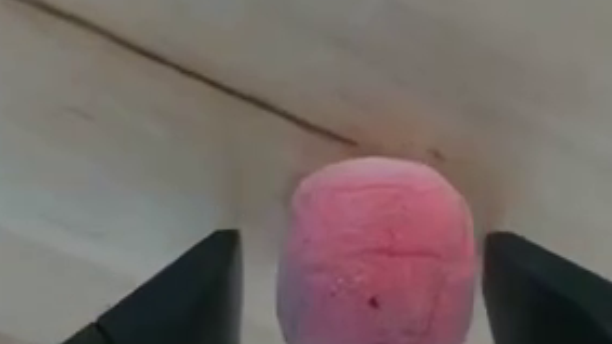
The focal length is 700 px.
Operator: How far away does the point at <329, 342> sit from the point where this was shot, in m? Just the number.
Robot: 0.101
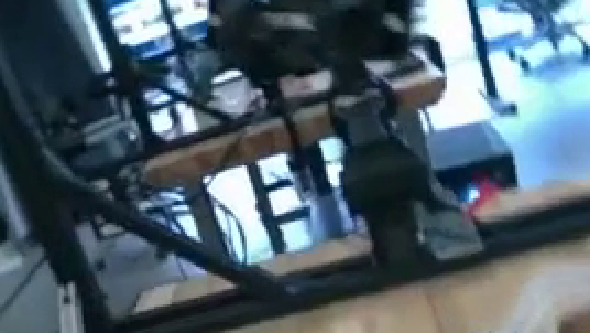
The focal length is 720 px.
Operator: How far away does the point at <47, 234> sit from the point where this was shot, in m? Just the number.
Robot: 0.787
